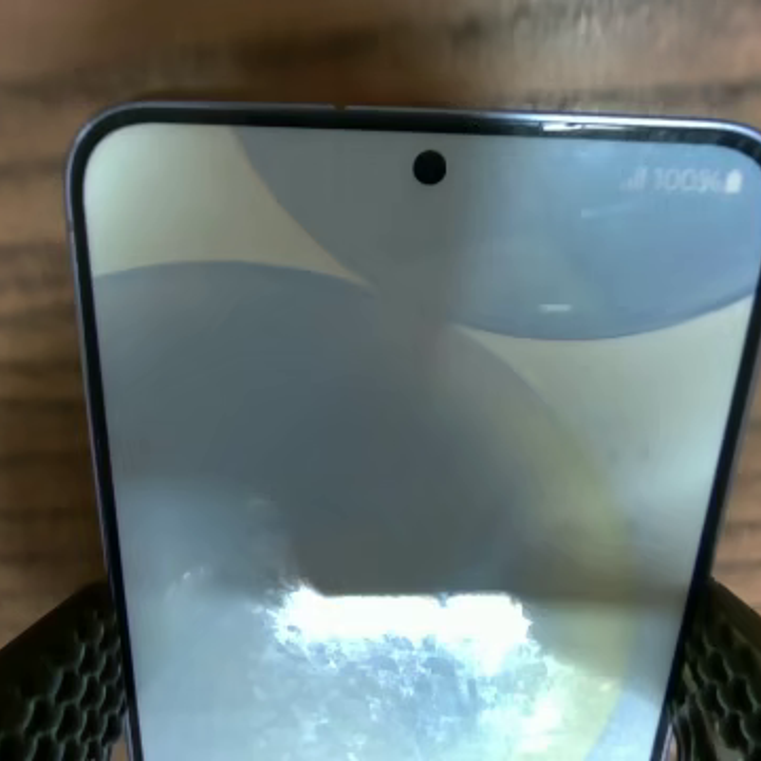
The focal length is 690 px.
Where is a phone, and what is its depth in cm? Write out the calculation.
Location: (423, 305)
Edge pixels: (92, 430), (738, 440)
Apparent size = √((738 − 92)² + (440 − 430)²) = 646 px
Real size ≈ 7.4 cm
Depth = focal length × real size ÷ apparent size = 690 × 7.4 ÷ 646 = 7.9 cm
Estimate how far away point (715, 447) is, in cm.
7.8
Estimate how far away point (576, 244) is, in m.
0.071
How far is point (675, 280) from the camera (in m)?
0.071
